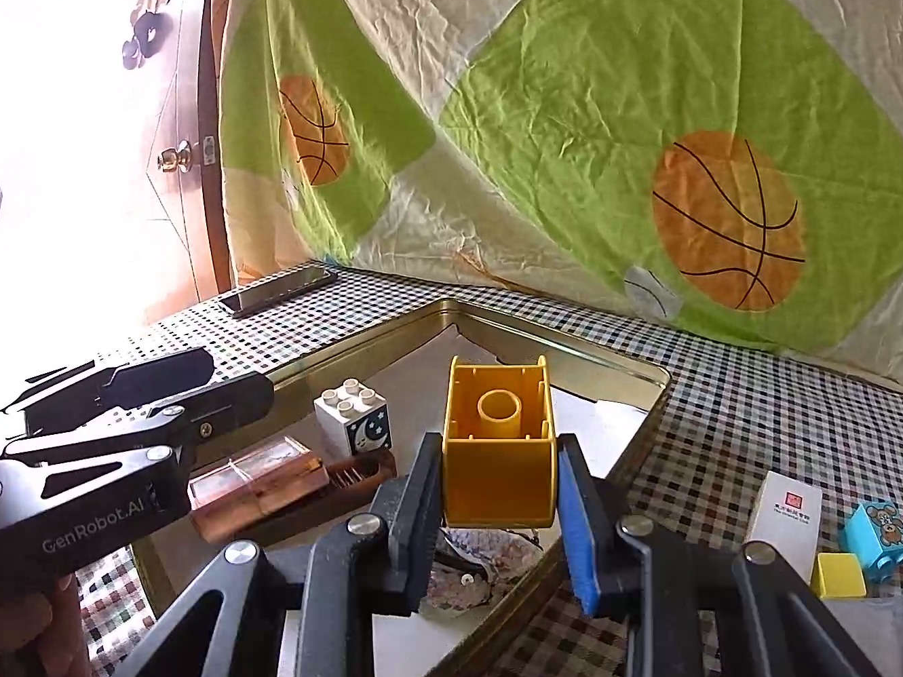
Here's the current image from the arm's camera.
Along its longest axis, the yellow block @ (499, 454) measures 5.1 cm.
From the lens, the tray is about 21.3 cm away.
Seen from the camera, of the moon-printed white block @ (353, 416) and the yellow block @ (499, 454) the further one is the moon-printed white block.
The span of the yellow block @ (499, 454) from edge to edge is 3.0 cm.
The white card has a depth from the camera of 17.2 cm.
